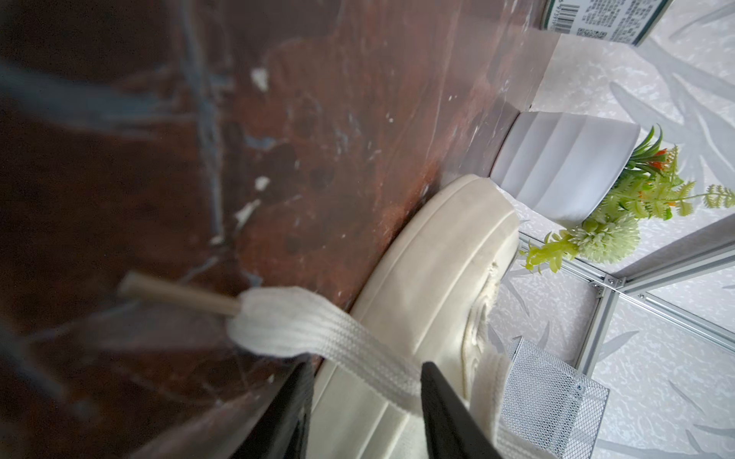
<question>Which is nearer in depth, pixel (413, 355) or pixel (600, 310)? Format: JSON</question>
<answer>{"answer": "pixel (413, 355)"}</answer>
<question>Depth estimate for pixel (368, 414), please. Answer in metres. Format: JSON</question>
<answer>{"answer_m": 0.102}</answer>
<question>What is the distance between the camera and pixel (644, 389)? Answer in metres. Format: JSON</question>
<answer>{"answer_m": 0.610}</answer>
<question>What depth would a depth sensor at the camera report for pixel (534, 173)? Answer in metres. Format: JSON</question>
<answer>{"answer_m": 0.310}</answer>
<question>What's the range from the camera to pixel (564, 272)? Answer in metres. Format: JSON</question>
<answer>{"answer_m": 0.743}</answer>
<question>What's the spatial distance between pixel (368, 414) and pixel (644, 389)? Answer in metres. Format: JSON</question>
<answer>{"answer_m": 0.880}</answer>
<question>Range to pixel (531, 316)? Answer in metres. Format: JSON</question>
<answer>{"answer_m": 0.720}</answer>
